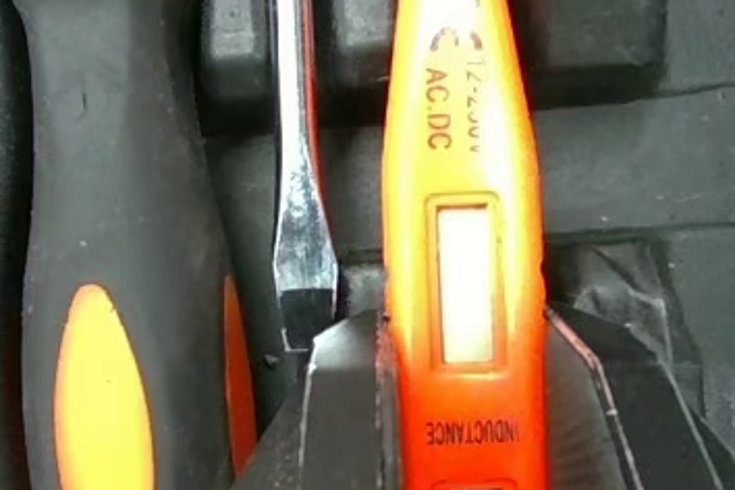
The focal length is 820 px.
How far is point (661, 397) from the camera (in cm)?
7.4
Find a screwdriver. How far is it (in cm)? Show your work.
Position in the image: (109, 397)
Opposite edges: (29, 247), (222, 228)
Apparent span = √((222 − 29)² + (247 − 228)²) = 194 px
Physical span ≈ 2.2 cm
Depth = focal length × physical span / apparent span = 820 × 2.2 / 194 = 9.3 cm
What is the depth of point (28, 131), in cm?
9.9
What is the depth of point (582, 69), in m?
0.101
